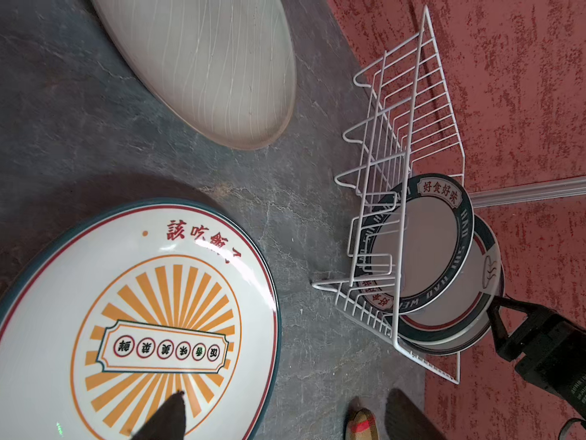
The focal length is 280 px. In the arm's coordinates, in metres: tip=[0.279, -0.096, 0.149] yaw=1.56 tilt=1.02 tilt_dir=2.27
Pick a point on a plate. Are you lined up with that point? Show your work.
Plate: pixel (138, 313)
Going straight down, the gripper lands at: (126, 348)
Error right in the picture ≈ 0.007 m
Error up in the picture ≈ 0.020 m
Picture right, in the arm's axes = (cos(yaw), sin(yaw)) = (cos(1.56), sin(1.56)) = (0.011, 1.000)
Picture up, in the arm's axes = (-sin(yaw), cos(yaw)) = (-1.000, 0.011)
Move = error right × picture right + error up × picture up = 0.007 × (0.011, 1.000) + 0.020 × (-1.000, 0.011) = (-0.020, 0.007) m
Goal = tip + move = (0.279, -0.096) + (-0.020, 0.007) = (0.259, -0.089) m
Length of the move = √((-0.020)² + 0.007²) = 0.021 m
Lined up (within 0.02 m)? 0.021 ≥ 0.02, so no
